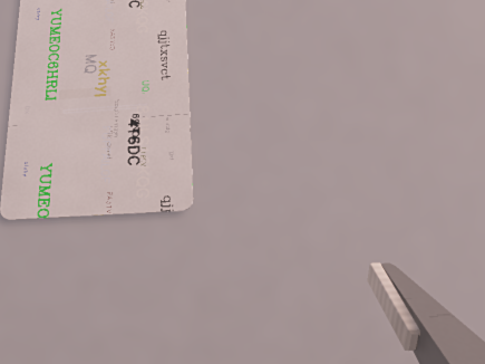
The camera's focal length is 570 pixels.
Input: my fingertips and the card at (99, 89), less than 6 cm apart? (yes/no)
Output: no
